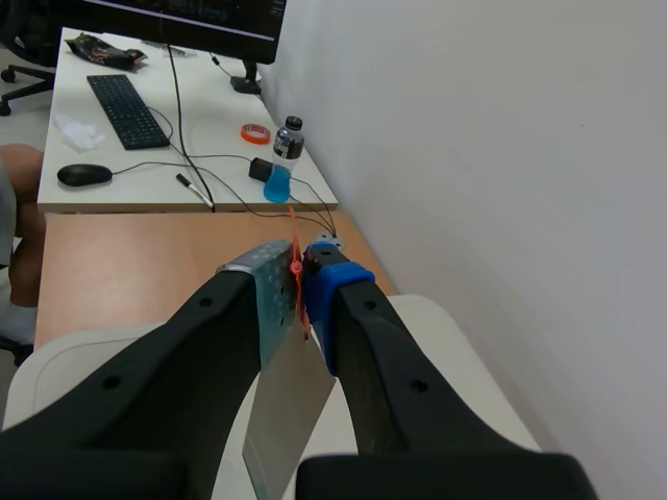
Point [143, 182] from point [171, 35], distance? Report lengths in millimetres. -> 495 millimetres.
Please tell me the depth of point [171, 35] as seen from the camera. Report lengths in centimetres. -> 115.4 centimetres.
